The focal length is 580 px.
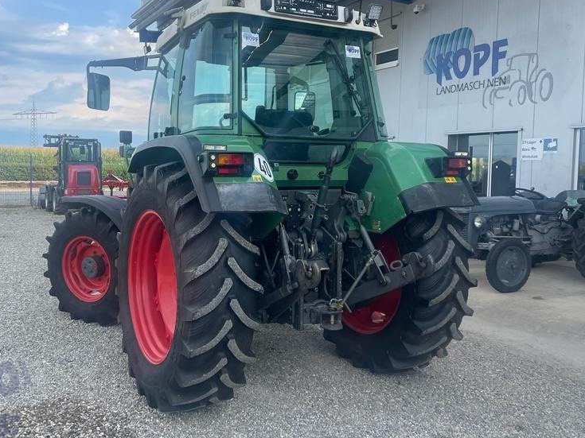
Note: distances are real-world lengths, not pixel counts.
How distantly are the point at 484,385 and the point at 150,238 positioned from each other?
2.59 meters

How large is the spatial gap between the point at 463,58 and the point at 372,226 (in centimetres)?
874

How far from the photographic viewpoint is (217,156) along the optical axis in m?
3.21

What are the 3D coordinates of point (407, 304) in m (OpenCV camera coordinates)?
(0.78, 0.58, 4.04)

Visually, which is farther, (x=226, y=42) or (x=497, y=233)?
(x=497, y=233)

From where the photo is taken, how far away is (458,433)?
3.50 metres

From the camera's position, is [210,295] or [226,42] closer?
[210,295]

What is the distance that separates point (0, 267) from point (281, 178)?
249 inches

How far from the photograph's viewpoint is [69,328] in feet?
17.5

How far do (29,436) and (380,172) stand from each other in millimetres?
2676

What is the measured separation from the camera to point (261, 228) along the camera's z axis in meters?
3.61

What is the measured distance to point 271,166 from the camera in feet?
12.7

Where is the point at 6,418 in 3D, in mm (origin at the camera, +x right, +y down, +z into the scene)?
(-1720, 1202, 3471)

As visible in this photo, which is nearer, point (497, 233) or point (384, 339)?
point (384, 339)

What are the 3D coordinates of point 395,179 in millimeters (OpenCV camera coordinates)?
(671, -263, 3866)

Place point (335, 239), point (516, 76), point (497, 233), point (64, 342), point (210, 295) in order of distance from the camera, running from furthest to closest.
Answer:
point (516, 76), point (497, 233), point (64, 342), point (335, 239), point (210, 295)

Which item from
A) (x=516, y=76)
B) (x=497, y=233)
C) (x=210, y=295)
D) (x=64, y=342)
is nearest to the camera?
(x=210, y=295)

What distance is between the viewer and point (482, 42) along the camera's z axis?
1110cm

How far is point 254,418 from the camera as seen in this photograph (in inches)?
140

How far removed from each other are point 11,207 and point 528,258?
17732 millimetres

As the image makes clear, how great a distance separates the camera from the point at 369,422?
3586mm

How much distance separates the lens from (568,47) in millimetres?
9575

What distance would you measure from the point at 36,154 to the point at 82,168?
2245cm
